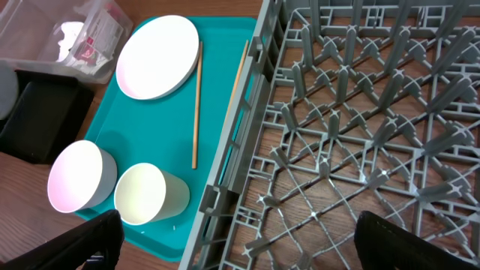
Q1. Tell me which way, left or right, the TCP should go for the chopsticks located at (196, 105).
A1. left

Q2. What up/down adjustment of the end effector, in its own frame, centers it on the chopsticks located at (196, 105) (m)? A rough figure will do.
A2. 0.06 down

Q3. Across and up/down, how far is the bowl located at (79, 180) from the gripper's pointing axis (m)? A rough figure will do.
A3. 0.29 left and 0.19 down

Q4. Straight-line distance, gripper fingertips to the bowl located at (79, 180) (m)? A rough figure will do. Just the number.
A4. 0.45

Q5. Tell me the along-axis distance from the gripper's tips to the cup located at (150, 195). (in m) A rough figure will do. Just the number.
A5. 0.17

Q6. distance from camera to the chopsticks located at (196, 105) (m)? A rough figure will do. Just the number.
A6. 0.41

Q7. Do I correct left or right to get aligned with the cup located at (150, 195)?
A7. left

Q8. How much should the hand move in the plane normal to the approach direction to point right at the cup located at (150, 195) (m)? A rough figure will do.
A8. 0.11 left and 0.12 down

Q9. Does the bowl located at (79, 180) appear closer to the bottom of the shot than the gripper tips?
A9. no

